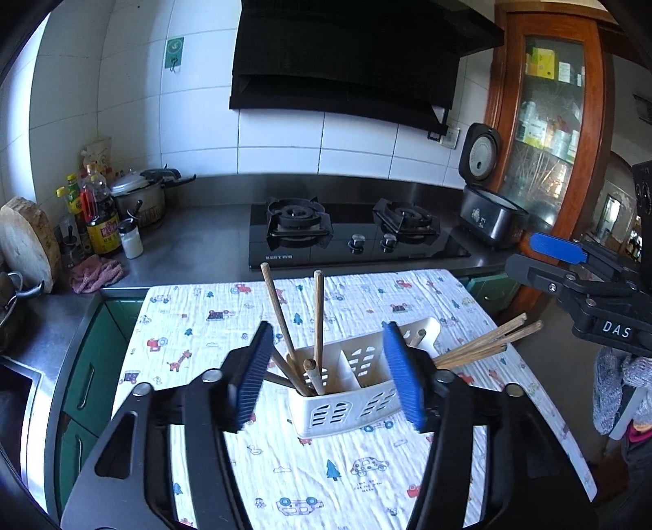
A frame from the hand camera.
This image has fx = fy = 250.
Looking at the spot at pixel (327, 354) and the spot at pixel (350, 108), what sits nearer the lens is the spot at pixel (327, 354).
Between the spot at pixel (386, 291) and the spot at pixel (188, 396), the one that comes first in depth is the spot at pixel (188, 396).
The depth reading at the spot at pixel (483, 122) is 98.8cm.
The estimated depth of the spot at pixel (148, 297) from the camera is 45.1cm.
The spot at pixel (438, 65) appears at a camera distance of 71.1cm.
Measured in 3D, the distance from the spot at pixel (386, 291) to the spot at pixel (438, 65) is 93.7cm.
